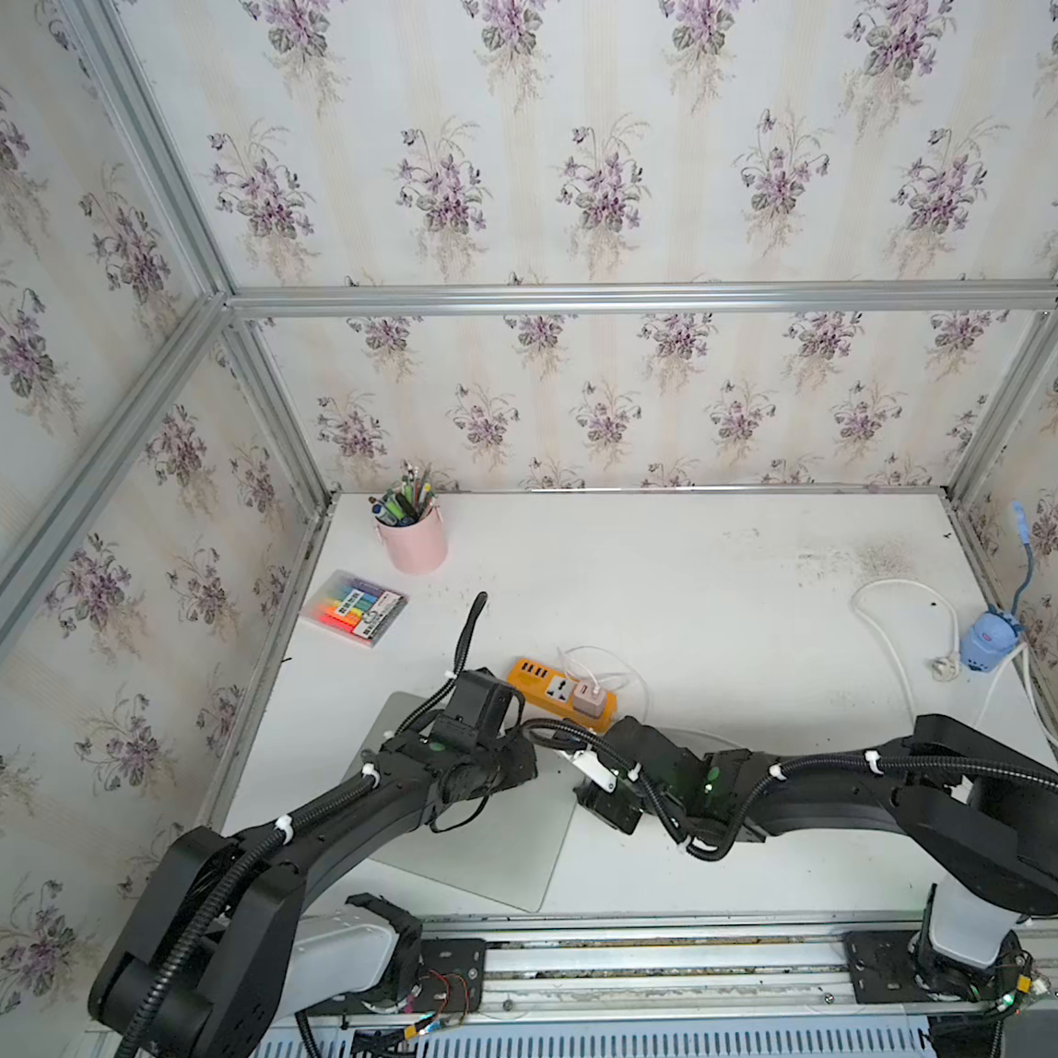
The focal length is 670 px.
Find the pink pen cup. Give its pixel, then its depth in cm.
(421, 548), 106.2 cm
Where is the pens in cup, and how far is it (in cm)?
(403, 508), 102.2 cm
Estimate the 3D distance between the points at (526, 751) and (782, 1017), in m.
0.40
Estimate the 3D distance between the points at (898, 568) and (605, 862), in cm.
66.5
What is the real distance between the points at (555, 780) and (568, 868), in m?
0.11
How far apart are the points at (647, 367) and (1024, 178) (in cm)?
55.8
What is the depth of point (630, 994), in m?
0.73
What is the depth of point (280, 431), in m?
1.10
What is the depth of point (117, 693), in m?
0.77
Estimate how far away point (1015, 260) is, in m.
0.95
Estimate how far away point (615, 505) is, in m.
1.22
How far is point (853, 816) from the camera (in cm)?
52.3
